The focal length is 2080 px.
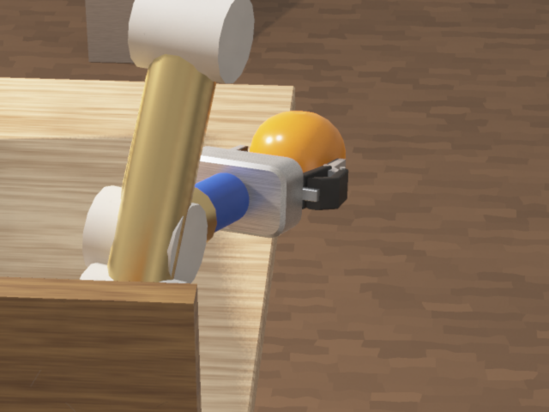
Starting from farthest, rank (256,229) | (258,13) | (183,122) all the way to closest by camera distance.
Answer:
(258,13) → (256,229) → (183,122)

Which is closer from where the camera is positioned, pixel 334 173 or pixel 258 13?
pixel 334 173

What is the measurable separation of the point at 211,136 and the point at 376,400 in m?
1.193

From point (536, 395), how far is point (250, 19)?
1836 mm

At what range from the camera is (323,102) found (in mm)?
4069

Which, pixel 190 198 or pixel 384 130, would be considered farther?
pixel 384 130

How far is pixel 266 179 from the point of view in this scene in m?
1.647

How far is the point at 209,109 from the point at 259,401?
69.75 inches

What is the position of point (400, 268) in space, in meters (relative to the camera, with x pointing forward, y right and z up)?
(3.564, 0.216, -0.107)

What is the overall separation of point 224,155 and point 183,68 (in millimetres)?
193

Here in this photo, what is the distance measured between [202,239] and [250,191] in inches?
4.66

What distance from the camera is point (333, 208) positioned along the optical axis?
1689 millimetres

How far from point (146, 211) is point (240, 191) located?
16.5 centimetres

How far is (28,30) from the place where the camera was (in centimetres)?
434.6

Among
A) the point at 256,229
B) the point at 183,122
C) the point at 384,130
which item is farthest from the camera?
the point at 384,130

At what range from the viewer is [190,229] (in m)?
1.522

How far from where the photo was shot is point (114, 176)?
206.6 cm

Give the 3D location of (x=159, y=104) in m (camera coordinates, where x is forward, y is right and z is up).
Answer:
(1.493, -0.083, 0.073)

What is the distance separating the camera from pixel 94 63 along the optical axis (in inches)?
166.07

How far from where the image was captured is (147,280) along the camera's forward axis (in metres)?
1.493

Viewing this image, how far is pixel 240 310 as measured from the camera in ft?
6.116

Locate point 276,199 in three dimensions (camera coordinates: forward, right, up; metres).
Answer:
(1.647, 0.002, 0.005)
